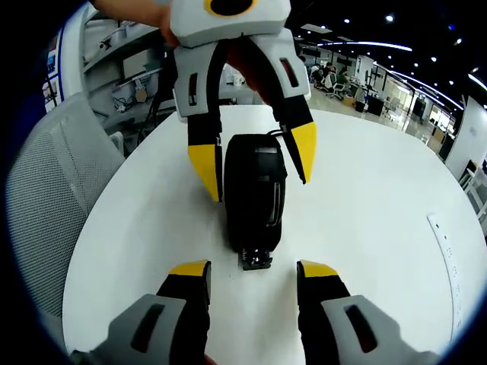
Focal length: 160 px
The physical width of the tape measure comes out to 4.5 centimeters.
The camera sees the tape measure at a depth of 10.7 centimeters.
